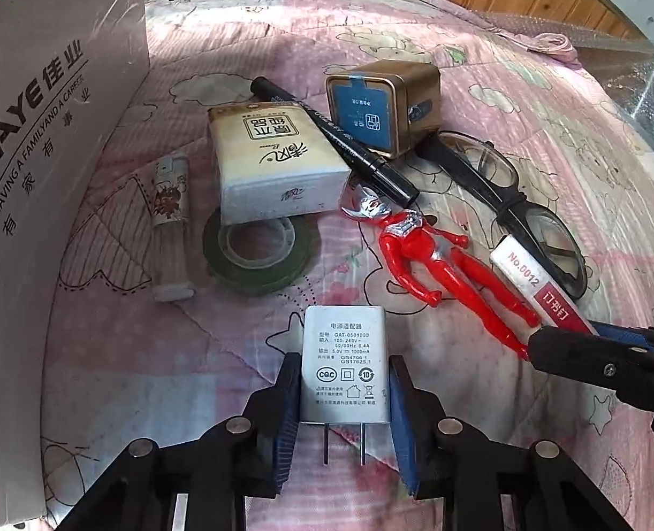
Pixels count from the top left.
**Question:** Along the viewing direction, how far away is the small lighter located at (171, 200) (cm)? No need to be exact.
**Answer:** 14 centimeters from the camera.

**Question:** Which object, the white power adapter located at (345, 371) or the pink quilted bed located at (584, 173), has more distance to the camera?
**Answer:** The pink quilted bed is more distant.

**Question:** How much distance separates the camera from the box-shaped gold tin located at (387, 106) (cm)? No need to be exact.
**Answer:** 15 centimeters, roughly.

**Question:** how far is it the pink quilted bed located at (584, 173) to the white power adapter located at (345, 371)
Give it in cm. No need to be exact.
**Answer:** roughly 32 centimeters

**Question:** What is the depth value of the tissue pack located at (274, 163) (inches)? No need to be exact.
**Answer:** It's roughly 5 inches from the lens.

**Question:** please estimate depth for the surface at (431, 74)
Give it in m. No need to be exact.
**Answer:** It's 0.16 meters away.

